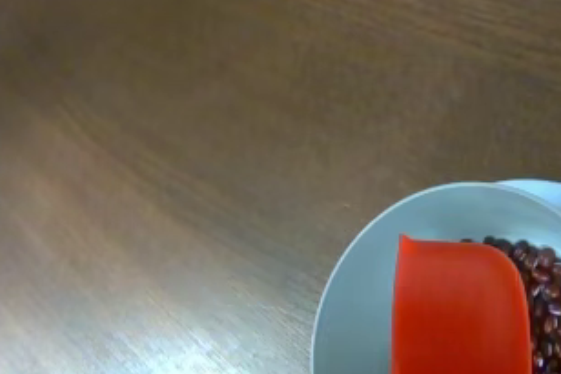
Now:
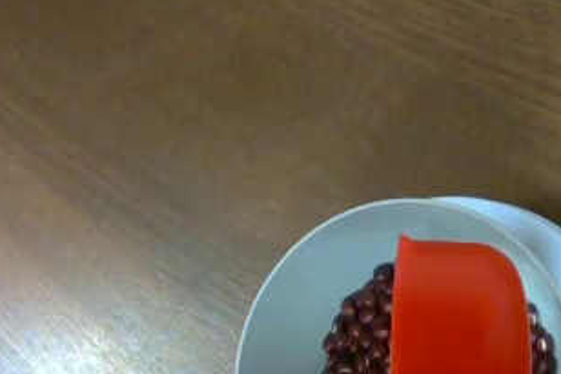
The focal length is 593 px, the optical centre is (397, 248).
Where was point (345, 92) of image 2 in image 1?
[407, 91]
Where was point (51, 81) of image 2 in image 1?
[153, 112]
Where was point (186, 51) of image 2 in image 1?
[264, 71]
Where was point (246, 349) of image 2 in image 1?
[319, 335]
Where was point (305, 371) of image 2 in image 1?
[377, 355]
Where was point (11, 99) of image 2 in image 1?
[122, 132]
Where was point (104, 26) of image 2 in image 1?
[194, 57]
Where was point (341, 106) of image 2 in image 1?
[405, 106]
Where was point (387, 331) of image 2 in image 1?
hidden
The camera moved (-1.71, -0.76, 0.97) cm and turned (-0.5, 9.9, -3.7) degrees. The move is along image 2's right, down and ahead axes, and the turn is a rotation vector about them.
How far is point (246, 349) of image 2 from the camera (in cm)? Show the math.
In image 1: (319, 335)
Lens distortion: small
With the camera's turn undone = (319, 335) rotated by (0.5, -9.9, 3.7) degrees = (206, 324)
Disparity in x = 206 − 246 = -40 px
Pixels from centre = 206 − 397 = -191 px
Depth = (focal length × move right − pixels from centre × move ahead) / disparity = (593 × (-1.71) − (-191) × 0.97) / (-40) = (-1014.03 − (-185.27)) / (-40) = -828.76 / (-40) = 20.7 cm
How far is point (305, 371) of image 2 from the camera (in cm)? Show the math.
In image 1: (377, 355)
Lens distortion: small
With the camera's turn undone = (377, 355) rotated by (0.5, -9.9, 3.7) degrees = (266, 347)
Disparity in x = 266 − 305 = -39 px
Pixels from centre = 266 − 397 = -131 px
Depth = (focal length × move right − pixels from centre × move ahead) / disparity = (593 × (-1.71) − (-131) × 0.97) / (-39) = (-1014.03 − (-127.07)) / (-39) = -886.96 / (-39) = 22.7 cm
